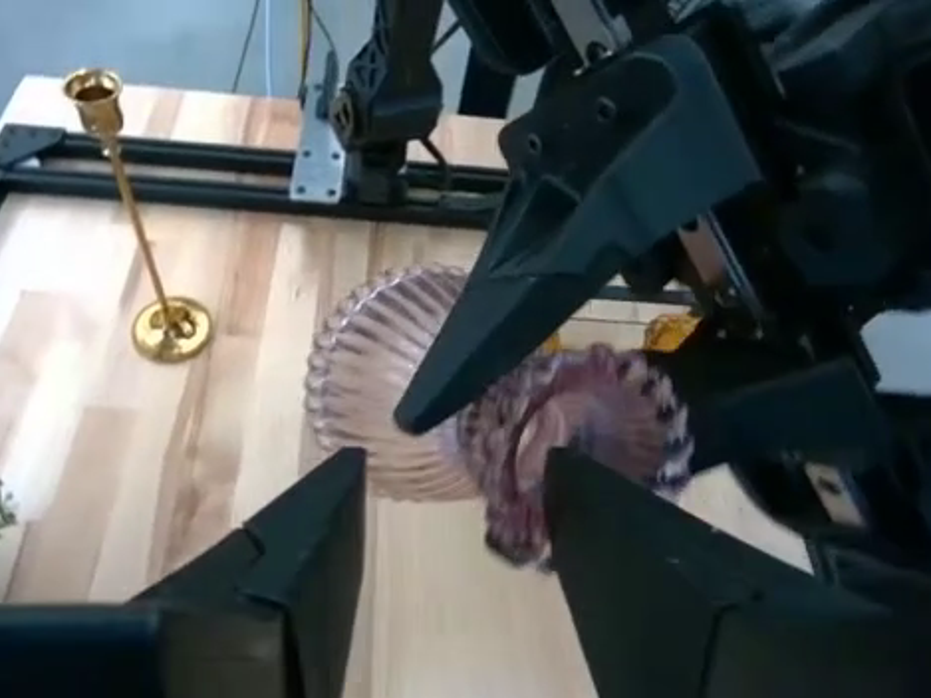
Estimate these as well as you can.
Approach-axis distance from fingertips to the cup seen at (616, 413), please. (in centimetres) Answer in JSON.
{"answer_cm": 1.9}

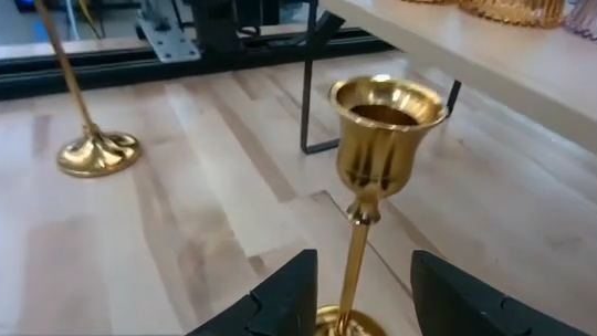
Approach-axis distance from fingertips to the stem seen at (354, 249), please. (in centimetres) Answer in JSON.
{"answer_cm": 2.6}

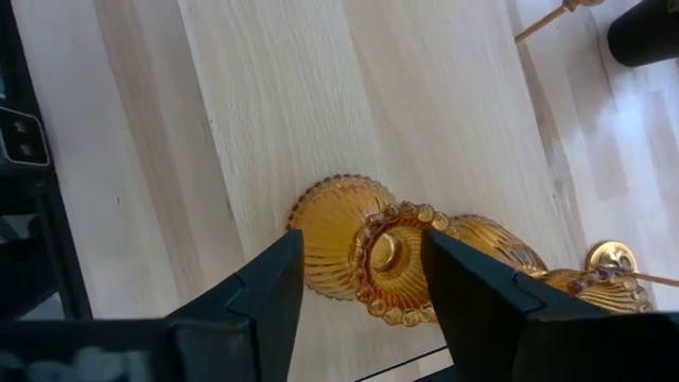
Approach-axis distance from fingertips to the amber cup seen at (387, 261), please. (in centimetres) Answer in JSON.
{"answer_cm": 3.1}

